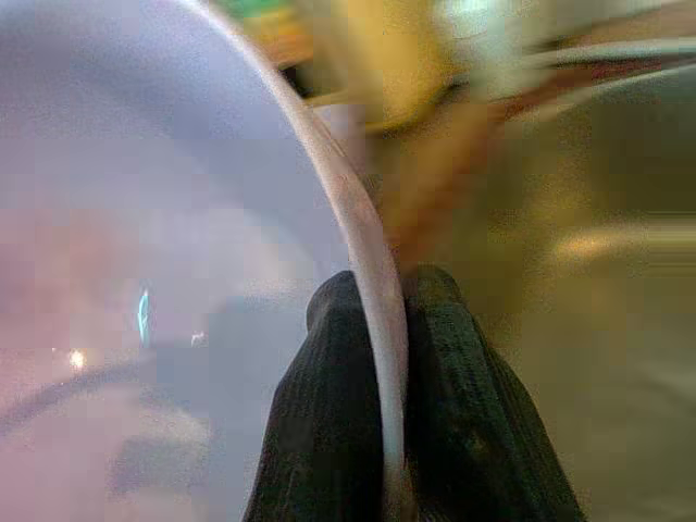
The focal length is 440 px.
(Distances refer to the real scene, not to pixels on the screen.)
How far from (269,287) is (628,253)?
0.337 m

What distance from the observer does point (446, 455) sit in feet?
0.186

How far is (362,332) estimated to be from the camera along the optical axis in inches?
2.64

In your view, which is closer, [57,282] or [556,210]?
[57,282]

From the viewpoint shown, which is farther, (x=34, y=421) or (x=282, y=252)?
(x=34, y=421)

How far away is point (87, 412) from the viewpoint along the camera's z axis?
129 mm

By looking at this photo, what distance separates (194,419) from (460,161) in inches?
9.94

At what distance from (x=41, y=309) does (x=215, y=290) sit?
0.188 ft

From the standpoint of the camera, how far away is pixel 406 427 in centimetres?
6.3

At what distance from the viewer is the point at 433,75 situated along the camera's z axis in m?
0.378

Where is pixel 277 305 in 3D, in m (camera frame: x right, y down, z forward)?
(-0.018, 0.013, 0.112)

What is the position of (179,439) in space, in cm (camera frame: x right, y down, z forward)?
(-4.8, 5.3, 12.5)

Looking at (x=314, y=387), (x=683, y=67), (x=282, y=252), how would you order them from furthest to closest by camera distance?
(x=683, y=67)
(x=282, y=252)
(x=314, y=387)

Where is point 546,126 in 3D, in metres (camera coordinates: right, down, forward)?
(0.144, -0.093, 0.315)

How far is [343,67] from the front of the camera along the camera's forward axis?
31.5cm

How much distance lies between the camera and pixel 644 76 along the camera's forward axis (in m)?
0.274

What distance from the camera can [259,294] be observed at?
4.49 inches

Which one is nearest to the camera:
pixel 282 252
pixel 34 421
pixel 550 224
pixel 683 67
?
pixel 282 252

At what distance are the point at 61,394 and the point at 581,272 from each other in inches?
14.15

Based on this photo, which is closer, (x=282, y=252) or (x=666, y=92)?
(x=282, y=252)

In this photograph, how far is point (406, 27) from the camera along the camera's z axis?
1.155 ft

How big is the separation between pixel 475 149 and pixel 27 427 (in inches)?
11.66

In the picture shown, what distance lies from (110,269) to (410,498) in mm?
106
